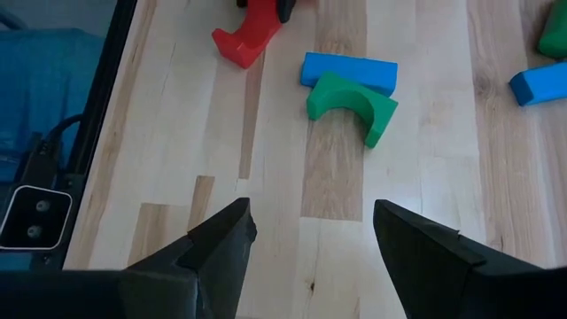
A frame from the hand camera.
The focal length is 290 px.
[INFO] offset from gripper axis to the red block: Left 5.1cm, up 6.2cm.
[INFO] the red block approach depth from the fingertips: 16.6cm.
